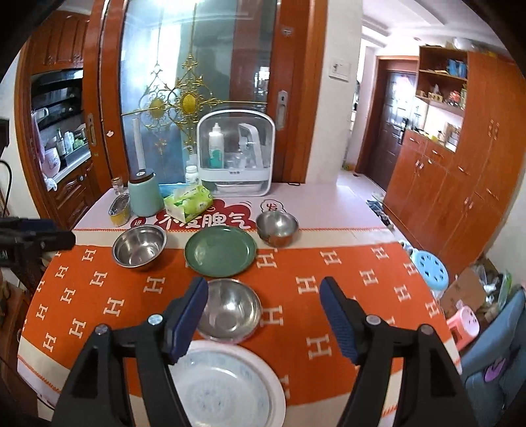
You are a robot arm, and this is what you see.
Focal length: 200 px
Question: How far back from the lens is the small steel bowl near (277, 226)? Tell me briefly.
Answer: Its depth is about 54.2 centimetres.

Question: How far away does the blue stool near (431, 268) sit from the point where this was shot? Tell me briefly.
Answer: Approximately 85.8 centimetres.

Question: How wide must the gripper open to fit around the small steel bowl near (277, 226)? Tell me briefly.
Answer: Best guess: 11.5 centimetres.

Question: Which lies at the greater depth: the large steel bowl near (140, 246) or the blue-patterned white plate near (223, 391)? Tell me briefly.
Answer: The large steel bowl, I'd say.

